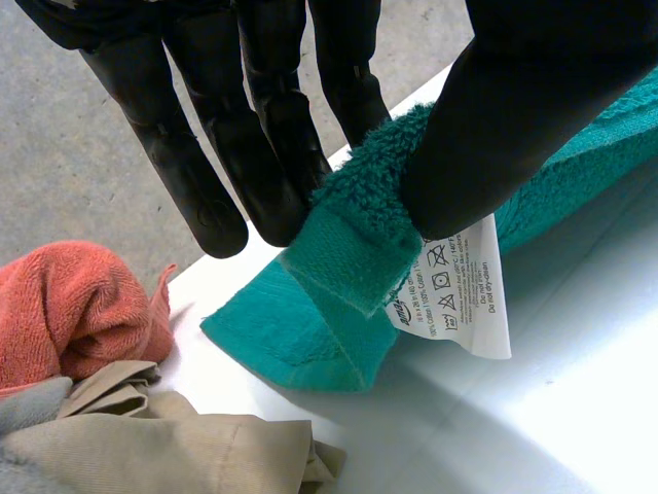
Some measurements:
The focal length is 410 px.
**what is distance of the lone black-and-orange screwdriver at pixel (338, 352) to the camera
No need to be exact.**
no lone black-and-orange screwdriver in this image

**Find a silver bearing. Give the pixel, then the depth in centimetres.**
silver bearing not found

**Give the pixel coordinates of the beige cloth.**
(163, 433)

